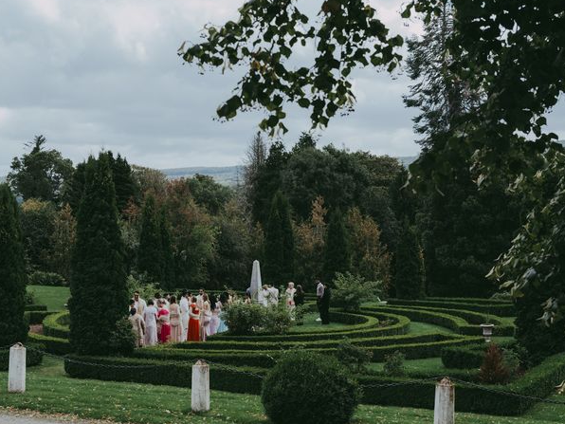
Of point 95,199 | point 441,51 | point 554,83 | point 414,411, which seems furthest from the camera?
point 95,199

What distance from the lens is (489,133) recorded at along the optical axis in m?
4.77

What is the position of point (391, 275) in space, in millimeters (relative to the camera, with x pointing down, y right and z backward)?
(3821, 6529, -47493)

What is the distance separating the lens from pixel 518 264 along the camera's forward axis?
607 cm

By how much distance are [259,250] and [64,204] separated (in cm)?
1928

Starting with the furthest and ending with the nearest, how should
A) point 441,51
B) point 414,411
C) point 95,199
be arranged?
1. point 95,199
2. point 414,411
3. point 441,51

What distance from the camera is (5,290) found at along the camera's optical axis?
21621 millimetres

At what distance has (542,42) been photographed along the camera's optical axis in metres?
6.05

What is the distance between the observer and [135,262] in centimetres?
4478

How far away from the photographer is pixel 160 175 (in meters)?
60.2

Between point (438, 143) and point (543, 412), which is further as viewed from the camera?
point (543, 412)

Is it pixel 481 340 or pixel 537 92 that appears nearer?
pixel 537 92

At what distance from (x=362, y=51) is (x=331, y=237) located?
120 feet

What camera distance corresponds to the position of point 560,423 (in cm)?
1333

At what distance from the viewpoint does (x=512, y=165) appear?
17.4 ft

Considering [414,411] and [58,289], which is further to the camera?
[58,289]

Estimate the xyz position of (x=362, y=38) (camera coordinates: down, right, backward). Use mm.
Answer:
(-1310, 605, -5967)

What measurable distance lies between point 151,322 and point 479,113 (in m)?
19.6

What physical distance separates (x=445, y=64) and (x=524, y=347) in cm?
1436

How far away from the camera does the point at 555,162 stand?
6653mm

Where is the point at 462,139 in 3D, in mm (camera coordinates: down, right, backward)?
(-425, 1061, -4665)

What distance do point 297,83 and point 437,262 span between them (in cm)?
4155

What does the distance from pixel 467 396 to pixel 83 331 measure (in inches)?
405
